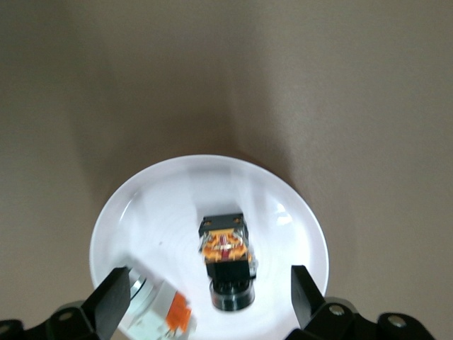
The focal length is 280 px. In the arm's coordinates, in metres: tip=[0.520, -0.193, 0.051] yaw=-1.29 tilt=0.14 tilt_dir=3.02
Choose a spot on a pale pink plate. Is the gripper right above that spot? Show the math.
Pale pink plate: pixel (297, 227)
Spot straight below the gripper: (214, 245)
Gap right in the image ≈ 0.062 m
Gap up in the image ≈ 0.004 m
Image right, in the arm's axes = (cos(yaw), sin(yaw)) = (cos(-1.29), sin(-1.29)) = (0.277, -0.961)
Image up, in the arm's axes = (-sin(yaw), cos(yaw)) = (0.961, 0.277)
Move = gap right · image right + gap up · image up = 0.062 · (0.277, -0.961) + 0.004 · (0.961, 0.277) = (0.021, -0.058) m
Goal = tip + move = (0.520, -0.193) + (0.021, -0.058) = (0.541, -0.251) m
Length of the move = √(0.021² + (-0.058)²) = 0.062 m
Lined up (within 0.02 m)? 0.062 ≥ 0.02, so no
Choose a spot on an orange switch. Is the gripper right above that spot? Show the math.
Orange switch: pixel (226, 248)
Spot straight below the gripper: (214, 245)
Gap right in the image ≈ 0.008 m
Gap up in the image ≈ -0.002 m
Image right, in the arm's axes = (cos(yaw), sin(yaw)) = (cos(-1.29), sin(-1.29)) = (0.277, -0.961)
Image up, in the arm's axes = (-sin(yaw), cos(yaw)) = (0.961, 0.277)
Move = gap right · image right + gap up · image up = 0.008 · (0.277, -0.961) + (-0.002) · (0.961, 0.277) = (0.000, -0.008) m
Goal = tip + move = (0.520, -0.193) + (0.000, -0.008) = (0.520, -0.201) m
Length of the move = √(0.000² + (-0.008)²) = 0.008 m
Lined up (within 0.02 m)? 0.008 < 0.02, so yes
